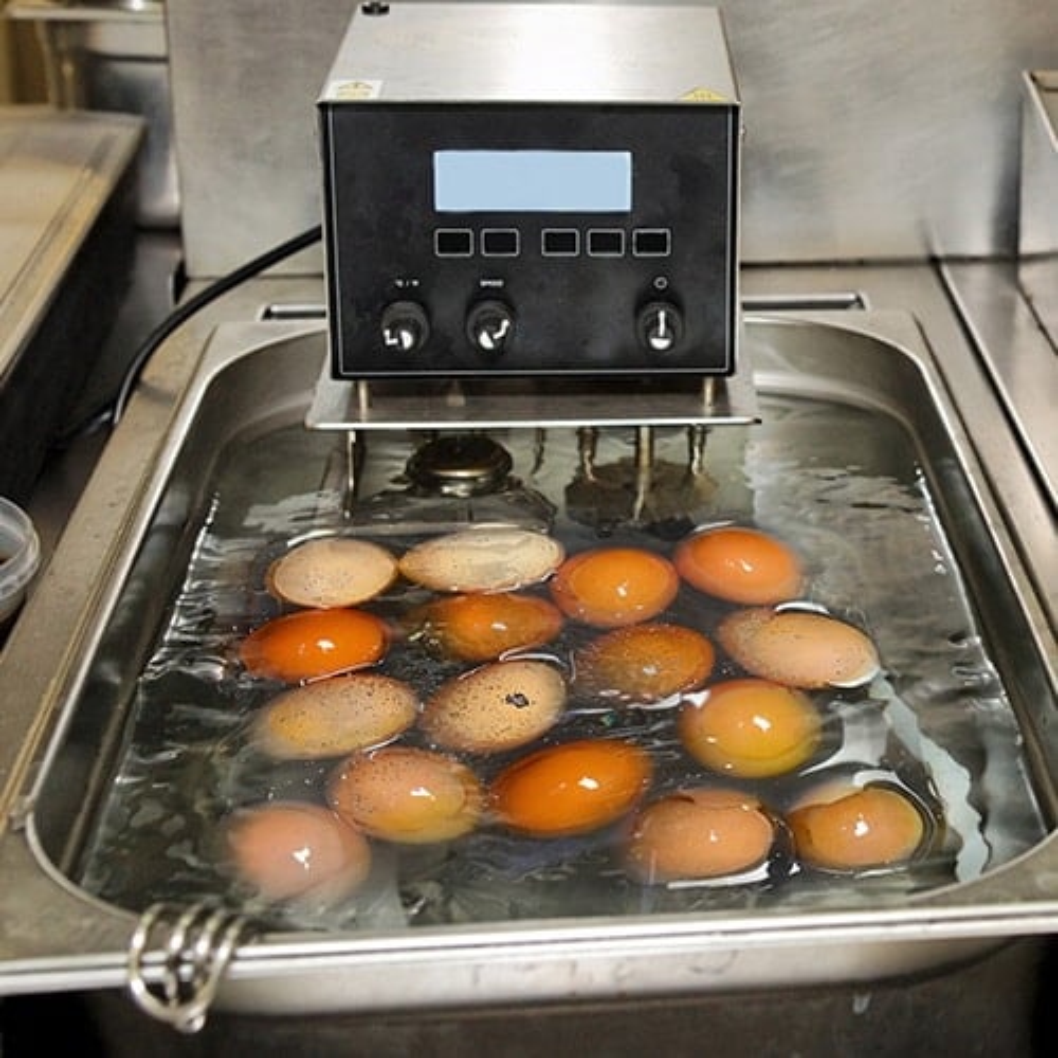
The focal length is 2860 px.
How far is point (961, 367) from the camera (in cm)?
126.4
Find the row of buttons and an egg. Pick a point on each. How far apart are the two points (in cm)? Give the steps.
Row of buttons: at (555, 242), depth: about 113.0 cm
Egg: at (798, 648), depth: about 107.6 cm
Difference across the image: about 18.2 cm
Depth difference = 113.0 - 107.6 = 5.4 cm
Distance = sqrt(difference across the image^2 + depth difference^2) = sqrt(18.2^2 + 5.4^2) = 19.0 cm
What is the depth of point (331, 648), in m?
1.078
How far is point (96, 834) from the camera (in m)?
0.989
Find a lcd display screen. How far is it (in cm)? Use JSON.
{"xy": [534, 180], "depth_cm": 111.6}
